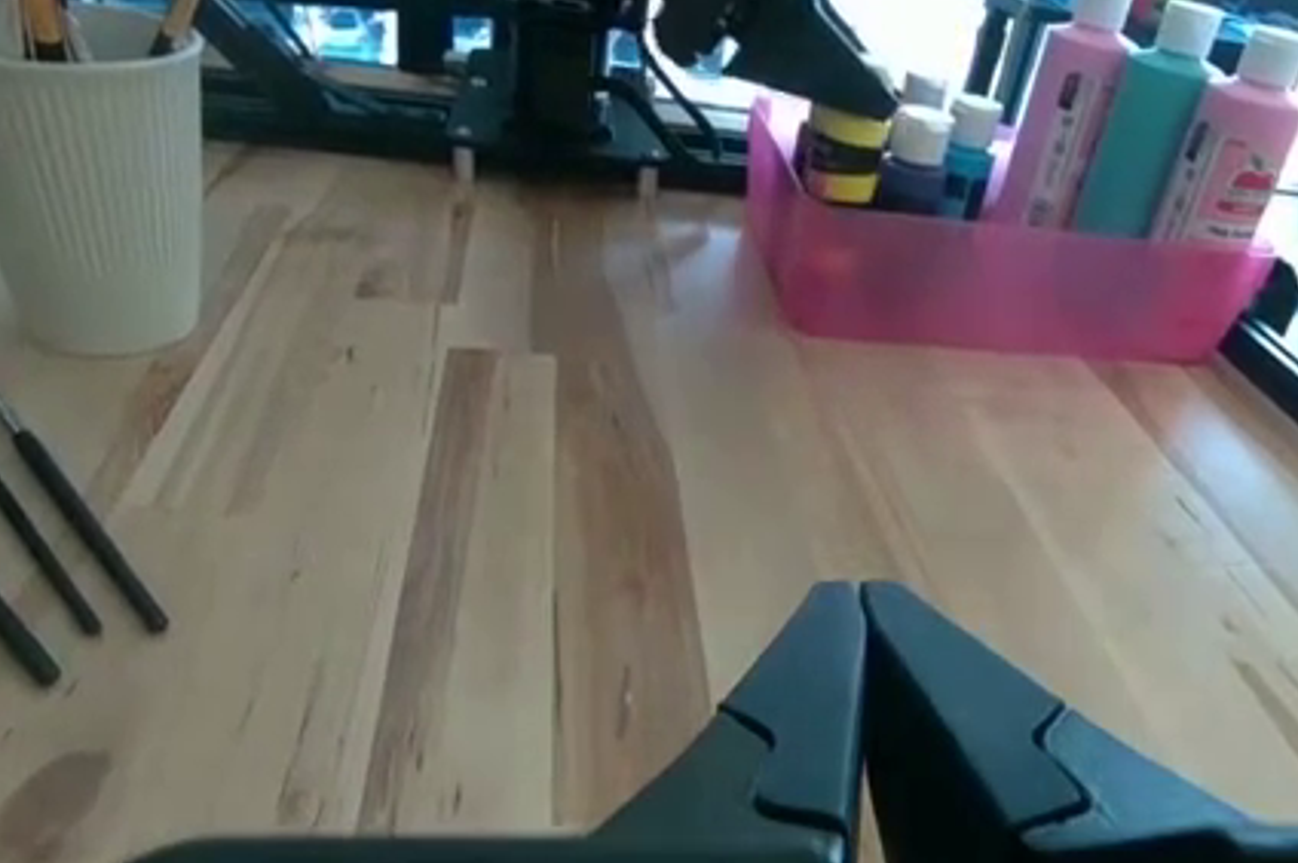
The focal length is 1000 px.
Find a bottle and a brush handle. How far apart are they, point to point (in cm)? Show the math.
Bottle: pixel (1170, 74), depth ≈ 48.9 cm
Brush handle: pixel (19, 644), depth ≈ 24.9 cm
Difference across the image ≈ 45.0 cm
Depth difference = 48.9 - 24.9 = 24.0 cm
Straight-line distance = √(difference across the image² + depth difference²) = √(45.0² + 24.0²) = 51.0 cm
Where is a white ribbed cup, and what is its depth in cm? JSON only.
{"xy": [68, 136], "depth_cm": 32.0}
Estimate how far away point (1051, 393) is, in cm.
47.3
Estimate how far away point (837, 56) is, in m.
0.433
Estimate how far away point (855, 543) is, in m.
0.349
